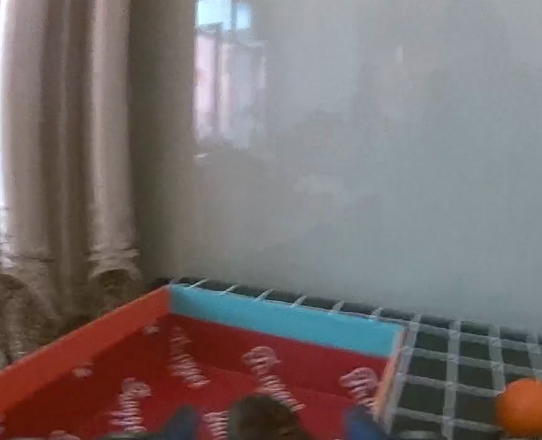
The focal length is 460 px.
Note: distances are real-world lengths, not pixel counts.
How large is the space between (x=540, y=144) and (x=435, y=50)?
13.7 centimetres

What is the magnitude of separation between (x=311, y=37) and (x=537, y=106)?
0.791 ft

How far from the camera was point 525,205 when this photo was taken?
0.41 m

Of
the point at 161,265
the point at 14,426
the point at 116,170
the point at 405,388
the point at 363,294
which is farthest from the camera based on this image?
the point at 161,265

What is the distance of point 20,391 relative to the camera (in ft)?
0.65

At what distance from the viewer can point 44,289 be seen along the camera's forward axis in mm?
489

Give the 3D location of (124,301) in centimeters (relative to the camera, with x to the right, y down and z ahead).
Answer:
(-18.0, 9.6, 54.4)

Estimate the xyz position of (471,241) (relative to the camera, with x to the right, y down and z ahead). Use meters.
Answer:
(0.199, 0.015, 0.431)

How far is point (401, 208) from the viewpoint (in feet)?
1.50

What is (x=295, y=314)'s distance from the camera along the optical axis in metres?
0.29

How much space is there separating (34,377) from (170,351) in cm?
12.5

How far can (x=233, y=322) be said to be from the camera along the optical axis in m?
0.30

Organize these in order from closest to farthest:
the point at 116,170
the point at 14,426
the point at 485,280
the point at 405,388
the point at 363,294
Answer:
the point at 14,426 → the point at 405,388 → the point at 485,280 → the point at 363,294 → the point at 116,170

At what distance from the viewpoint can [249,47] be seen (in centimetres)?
50.2

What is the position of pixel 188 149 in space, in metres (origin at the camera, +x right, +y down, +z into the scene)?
(-0.097, -0.086, 0.546)

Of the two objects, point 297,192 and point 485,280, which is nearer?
point 485,280

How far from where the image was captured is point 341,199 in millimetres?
482

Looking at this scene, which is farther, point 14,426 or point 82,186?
point 82,186

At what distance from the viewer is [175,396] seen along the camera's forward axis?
0.28 meters

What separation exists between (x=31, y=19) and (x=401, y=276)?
0.50 meters

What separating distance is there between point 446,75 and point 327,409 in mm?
335

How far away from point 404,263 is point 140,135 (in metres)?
0.35

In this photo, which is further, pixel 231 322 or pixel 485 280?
pixel 485 280
